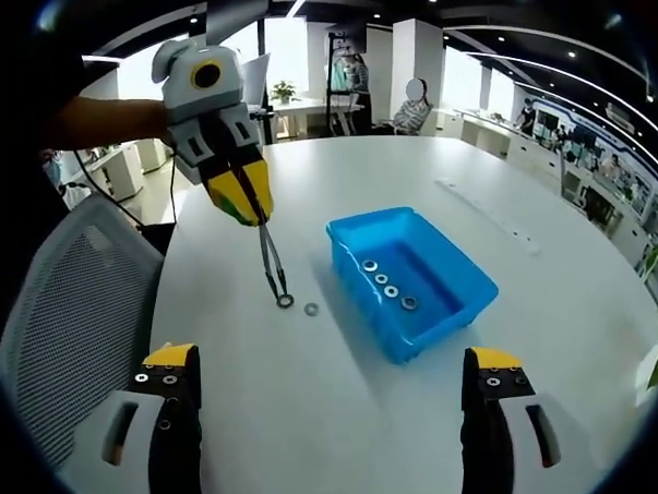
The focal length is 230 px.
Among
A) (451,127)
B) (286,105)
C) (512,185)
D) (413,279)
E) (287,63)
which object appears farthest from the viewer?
(287,63)

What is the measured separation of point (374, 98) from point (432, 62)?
143.1 centimetres

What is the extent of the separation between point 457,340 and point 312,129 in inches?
119.05

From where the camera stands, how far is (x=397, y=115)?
201.3 cm

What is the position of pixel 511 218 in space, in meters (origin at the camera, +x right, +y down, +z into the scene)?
(0.392, -0.062, 0.380)

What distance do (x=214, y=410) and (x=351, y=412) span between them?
4.63 inches

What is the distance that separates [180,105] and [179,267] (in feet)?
0.730

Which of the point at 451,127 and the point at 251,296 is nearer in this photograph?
the point at 251,296

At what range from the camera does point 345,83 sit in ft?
5.127

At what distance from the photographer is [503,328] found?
0.196 meters

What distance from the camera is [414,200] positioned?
0.418 m

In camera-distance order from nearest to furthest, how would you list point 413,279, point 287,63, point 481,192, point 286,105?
point 413,279
point 481,192
point 286,105
point 287,63

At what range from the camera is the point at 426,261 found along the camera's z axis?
0.273 meters

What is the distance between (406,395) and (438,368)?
42mm

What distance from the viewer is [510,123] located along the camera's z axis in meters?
3.346

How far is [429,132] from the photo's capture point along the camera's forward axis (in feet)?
11.606

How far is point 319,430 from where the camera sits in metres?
0.138

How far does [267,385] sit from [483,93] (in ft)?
19.904

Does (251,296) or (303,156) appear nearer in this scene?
(251,296)

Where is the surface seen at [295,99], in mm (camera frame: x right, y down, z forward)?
(-483, -2056, 2727)

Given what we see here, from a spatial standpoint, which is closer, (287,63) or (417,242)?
(417,242)

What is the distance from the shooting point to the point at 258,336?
207 mm

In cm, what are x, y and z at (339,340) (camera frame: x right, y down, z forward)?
(1.0, 8.8, 20.5)
